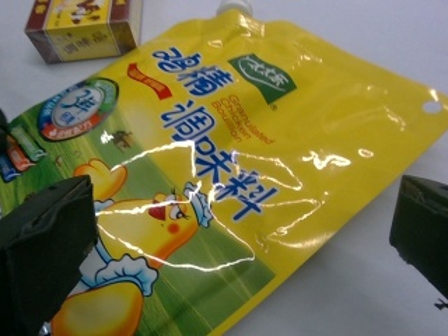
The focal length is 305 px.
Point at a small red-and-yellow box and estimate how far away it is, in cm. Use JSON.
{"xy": [84, 24], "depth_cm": 17.1}
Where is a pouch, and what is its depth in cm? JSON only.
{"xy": [285, 140], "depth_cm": 13.8}
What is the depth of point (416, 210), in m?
0.077
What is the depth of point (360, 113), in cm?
14.5
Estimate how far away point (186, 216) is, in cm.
11.7
